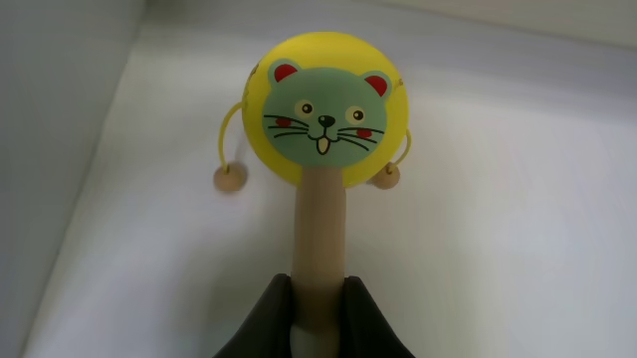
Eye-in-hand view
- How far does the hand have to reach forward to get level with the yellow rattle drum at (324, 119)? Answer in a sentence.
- Along where the gripper points, the separation between its tips and the yellow rattle drum at (324, 119) is 2.4 centimetres.
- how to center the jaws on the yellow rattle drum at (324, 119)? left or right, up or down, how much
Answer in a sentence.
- For a straight-on approach to the yellow rattle drum at (324, 119), shift the end effector 0.2 centimetres right and 4.3 centimetres up.
